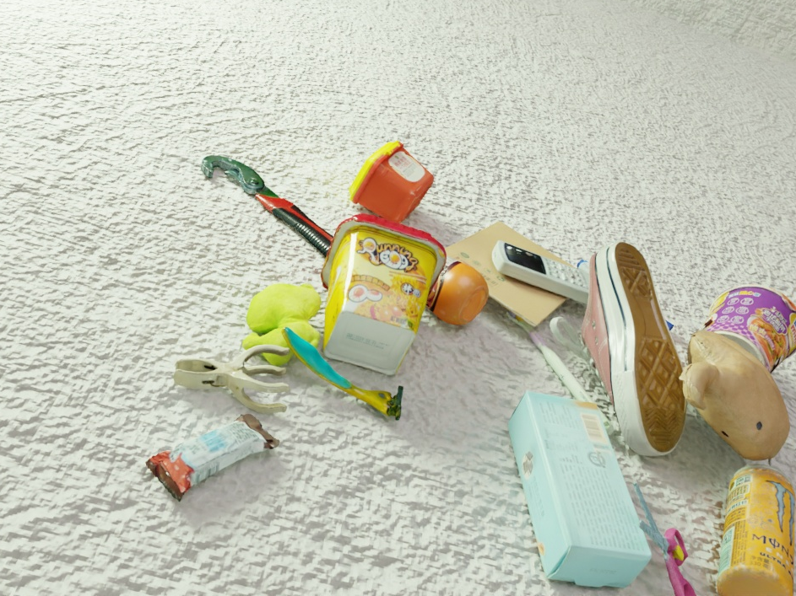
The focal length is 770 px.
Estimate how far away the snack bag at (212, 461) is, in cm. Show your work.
Opposite edges: (159, 480), (261, 424)
Real span ≈ 9.1 cm
Span in the image = √((261 − 159)² + (480 − 424)²) = 116 px
Distance from the camera = focal length × real span / span in the image = 770 × 9.1 / 116 = 60.4 cm
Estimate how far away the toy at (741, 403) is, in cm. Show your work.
Opposite edges: (688, 344), (785, 442)
Real span ≈ 13.7 cm
Span in the image = √((785 − 688)² + (442 − 344)²) = 138 px
Distance from the camera = focal length × real span / span in the image = 770 × 13.7 / 138 = 76.4 cm
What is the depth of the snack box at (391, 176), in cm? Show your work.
Opposite edges: (403, 145), (361, 206)
Real span ≈ 9.4 cm
Span in the image = √((403 − 361)² + (206 − 145)²) = 74 px
Distance from the camera = focal length × real span / span in the image = 770 × 9.4 / 74 = 97.8 cm
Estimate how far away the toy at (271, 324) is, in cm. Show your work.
Opposite edges: (281, 283), (281, 366)
Real span ≈ 8.0 cm
Span in the image = 366 − 283 = 83 px
Distance from the camera = focal length × real span / span in the image = 770 × 8.0 / 83 = 74.2 cm
